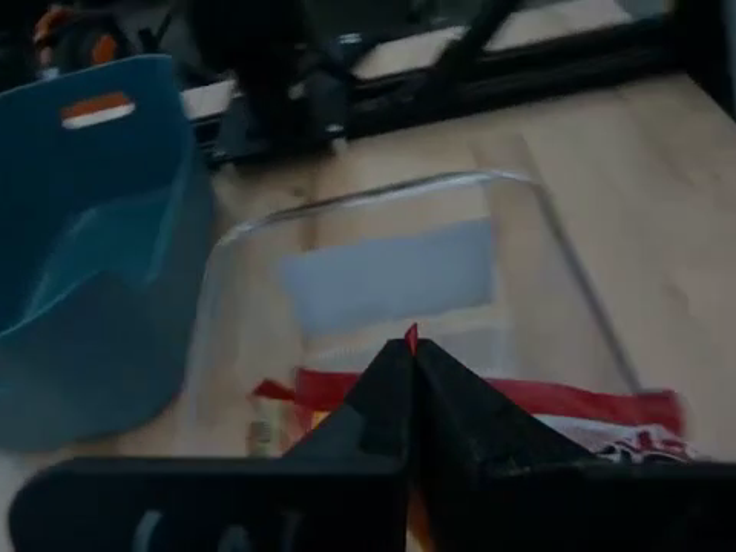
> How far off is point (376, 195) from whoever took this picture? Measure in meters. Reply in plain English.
Seen from the camera, point (376, 195) lies at a depth of 0.413 meters.
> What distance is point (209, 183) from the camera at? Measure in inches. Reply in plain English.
From the lens, point (209, 183) is about 15.9 inches away.
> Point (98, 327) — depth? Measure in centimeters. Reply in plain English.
Point (98, 327) is at a depth of 23.9 centimeters.
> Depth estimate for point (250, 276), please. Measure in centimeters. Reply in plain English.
The distance from the camera to point (250, 276) is 38.1 centimeters.
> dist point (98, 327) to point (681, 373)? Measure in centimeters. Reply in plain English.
Taking depth into account, point (98, 327) and point (681, 373) are 29.8 centimeters apart.
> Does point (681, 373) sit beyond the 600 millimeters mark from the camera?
no
